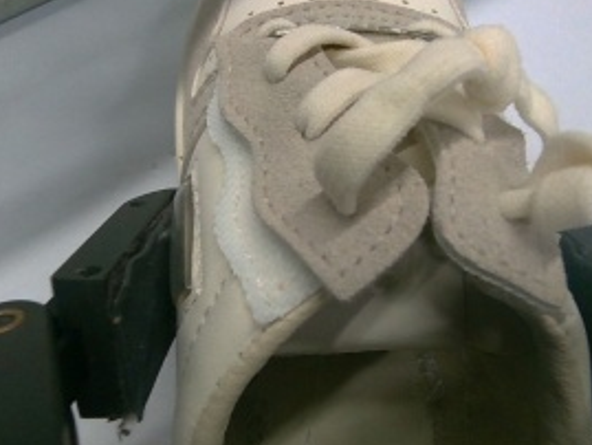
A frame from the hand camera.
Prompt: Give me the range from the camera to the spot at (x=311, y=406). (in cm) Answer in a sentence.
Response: The spot at (x=311, y=406) is at a depth of 9.3 centimeters.

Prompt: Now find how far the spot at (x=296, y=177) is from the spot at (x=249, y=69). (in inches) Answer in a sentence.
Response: The actual distance between the spot at (x=249, y=69) and the spot at (x=296, y=177) is close to 0.9 inches.

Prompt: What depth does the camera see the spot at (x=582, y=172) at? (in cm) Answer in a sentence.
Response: From the viewpoint of this photo, the spot at (x=582, y=172) is 4.9 centimeters away.

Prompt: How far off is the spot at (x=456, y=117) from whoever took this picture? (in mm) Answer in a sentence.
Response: The camera sees the spot at (x=456, y=117) at a depth of 62 millimeters.

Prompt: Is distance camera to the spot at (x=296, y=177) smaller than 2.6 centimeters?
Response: No

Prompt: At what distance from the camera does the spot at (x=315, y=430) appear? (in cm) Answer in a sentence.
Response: Along the camera's viewing axis, the spot at (x=315, y=430) is 9.2 centimeters out.

